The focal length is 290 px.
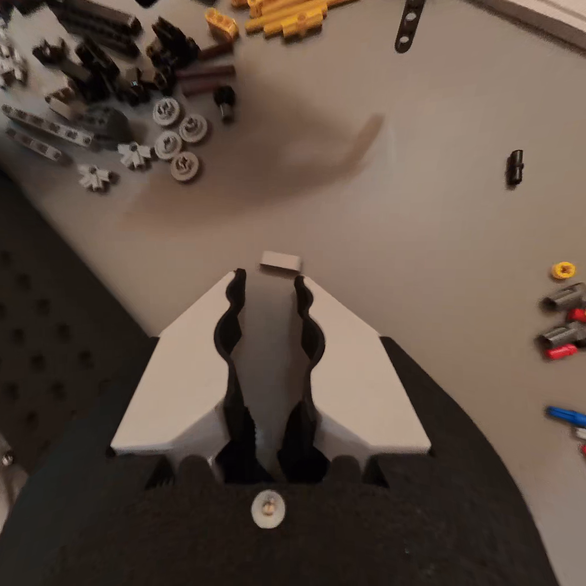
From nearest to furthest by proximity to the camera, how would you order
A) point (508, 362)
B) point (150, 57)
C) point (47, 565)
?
1. point (47, 565)
2. point (508, 362)
3. point (150, 57)

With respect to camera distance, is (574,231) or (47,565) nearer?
(47,565)

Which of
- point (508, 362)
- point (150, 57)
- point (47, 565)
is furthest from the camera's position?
point (150, 57)

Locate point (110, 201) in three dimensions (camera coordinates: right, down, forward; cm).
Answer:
(-12.2, -6.0, 18.8)

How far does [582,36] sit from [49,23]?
34.4 cm

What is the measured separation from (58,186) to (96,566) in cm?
23.6

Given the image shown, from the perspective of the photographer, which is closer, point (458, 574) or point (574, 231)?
point (458, 574)

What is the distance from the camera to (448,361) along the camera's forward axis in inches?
5.75

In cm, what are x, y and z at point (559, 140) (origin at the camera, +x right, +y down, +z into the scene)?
(13.0, -7.4, 15.8)

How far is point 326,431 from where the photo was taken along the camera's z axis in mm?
67

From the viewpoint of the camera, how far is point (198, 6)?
0.20 m

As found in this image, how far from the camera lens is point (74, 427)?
0.202 ft

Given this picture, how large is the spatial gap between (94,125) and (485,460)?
23.6 centimetres

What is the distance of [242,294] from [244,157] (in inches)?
3.73

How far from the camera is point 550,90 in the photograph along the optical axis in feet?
0.54

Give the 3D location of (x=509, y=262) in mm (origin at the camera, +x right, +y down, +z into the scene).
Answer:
(105, -14, 151)

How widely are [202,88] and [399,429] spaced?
0.715 feet

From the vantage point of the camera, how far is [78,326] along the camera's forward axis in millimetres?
153

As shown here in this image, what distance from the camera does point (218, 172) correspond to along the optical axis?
0.595 ft

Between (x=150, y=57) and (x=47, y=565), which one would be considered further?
(x=150, y=57)

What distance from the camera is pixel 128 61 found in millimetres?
206

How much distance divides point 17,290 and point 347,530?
21.3 centimetres

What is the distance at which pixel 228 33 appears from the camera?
0.19m
